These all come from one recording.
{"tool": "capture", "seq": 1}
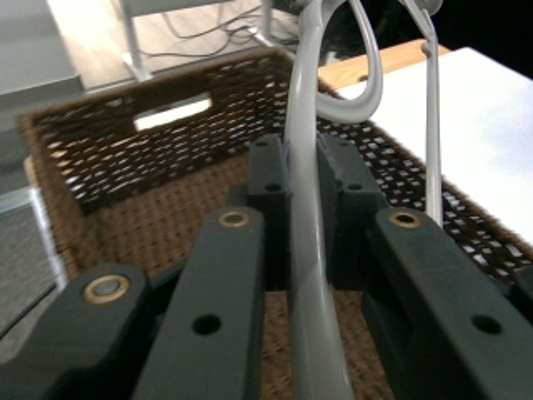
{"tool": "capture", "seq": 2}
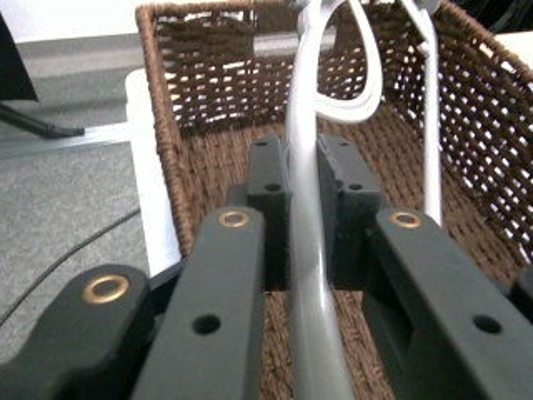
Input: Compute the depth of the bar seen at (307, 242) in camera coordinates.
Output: Looks like 91 mm.
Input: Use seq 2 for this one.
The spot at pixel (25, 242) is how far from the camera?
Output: 1000 mm, roughly.
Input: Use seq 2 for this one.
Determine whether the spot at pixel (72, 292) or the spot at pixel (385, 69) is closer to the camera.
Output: The spot at pixel (72, 292), I think.
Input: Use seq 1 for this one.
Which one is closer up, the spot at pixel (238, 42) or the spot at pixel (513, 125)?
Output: Pretty sure it's the spot at pixel (513, 125).
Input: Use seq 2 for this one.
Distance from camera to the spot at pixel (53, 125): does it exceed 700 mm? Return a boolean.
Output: True
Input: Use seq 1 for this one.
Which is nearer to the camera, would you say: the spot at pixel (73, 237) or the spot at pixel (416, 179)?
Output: It looks like the spot at pixel (73, 237) is nearer.
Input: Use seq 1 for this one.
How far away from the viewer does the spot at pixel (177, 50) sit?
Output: The depth is 1955 mm.
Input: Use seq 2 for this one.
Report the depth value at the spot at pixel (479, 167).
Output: About 311 mm.
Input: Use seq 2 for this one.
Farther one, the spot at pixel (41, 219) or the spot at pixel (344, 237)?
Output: Farther: the spot at pixel (41, 219)
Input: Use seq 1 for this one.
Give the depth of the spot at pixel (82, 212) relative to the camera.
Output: Roughly 352 mm.
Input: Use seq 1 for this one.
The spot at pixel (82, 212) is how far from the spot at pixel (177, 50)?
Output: The distance is about 1825 mm.
